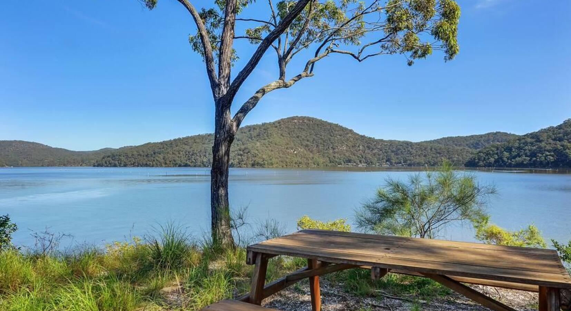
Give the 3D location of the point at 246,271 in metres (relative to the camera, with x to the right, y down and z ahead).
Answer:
(-0.39, 1.18, 3.73)

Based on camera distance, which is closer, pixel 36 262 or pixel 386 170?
pixel 36 262

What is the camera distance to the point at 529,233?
7.00 m

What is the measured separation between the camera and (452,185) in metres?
6.30

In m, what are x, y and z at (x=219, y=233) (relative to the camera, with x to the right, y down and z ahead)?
(-0.84, 0.99, 4.65)

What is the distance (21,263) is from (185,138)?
7621cm

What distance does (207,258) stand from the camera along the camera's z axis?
399 cm

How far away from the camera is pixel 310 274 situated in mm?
2361

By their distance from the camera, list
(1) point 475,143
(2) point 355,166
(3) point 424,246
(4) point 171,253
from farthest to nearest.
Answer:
(2) point 355,166 > (1) point 475,143 > (4) point 171,253 > (3) point 424,246

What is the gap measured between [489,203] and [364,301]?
5016 millimetres

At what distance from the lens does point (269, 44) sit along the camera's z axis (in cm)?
443

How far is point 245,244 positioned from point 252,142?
217 feet

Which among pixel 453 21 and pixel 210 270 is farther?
pixel 453 21

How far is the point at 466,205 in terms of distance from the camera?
6.30 meters

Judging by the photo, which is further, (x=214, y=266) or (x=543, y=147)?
(x=543, y=147)

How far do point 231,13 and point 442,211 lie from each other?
472 cm

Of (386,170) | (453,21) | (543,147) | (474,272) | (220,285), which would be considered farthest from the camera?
(386,170)

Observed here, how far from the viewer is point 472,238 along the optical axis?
9.29 meters

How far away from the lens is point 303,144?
241 feet

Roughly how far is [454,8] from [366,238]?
4720 millimetres

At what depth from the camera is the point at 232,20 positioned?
4.89 meters

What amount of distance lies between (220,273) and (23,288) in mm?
1515

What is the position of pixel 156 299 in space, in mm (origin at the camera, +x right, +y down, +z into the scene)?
(-1012, 1131, 2881)
